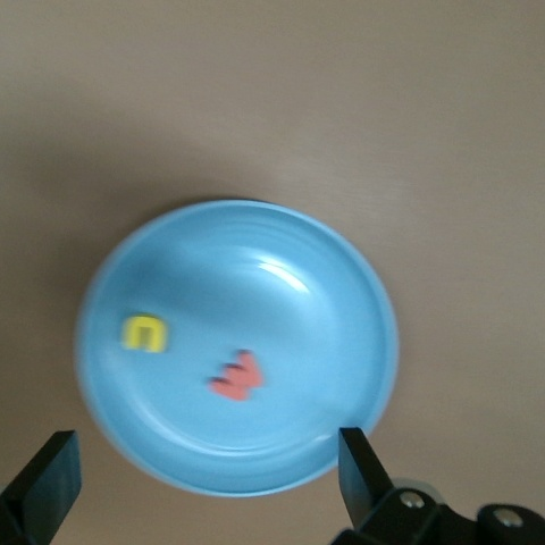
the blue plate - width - 7.8 inches
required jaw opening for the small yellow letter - 1.1 inches
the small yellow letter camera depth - 11.2 inches
